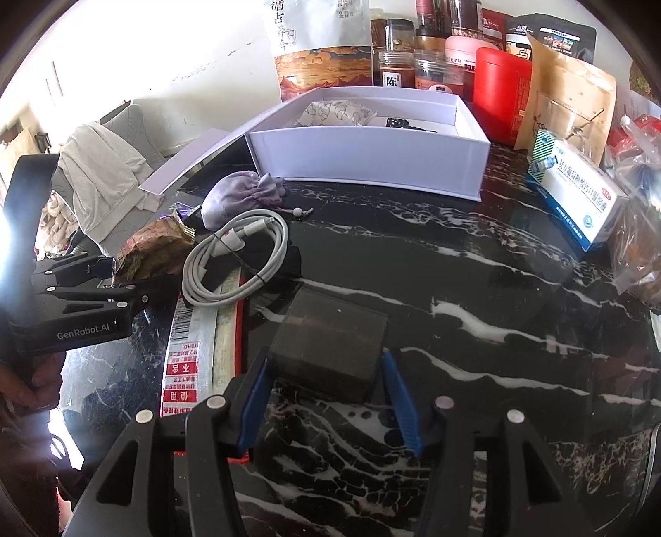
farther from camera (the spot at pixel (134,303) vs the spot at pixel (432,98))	spot at pixel (432,98)
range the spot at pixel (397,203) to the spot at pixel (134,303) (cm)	21.5
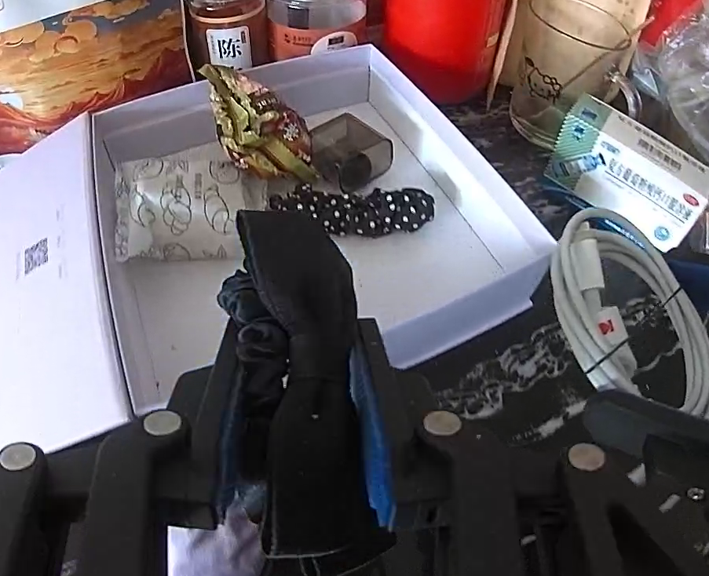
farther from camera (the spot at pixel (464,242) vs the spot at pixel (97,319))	spot at pixel (464,242)
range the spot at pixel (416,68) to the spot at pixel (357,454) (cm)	35.4
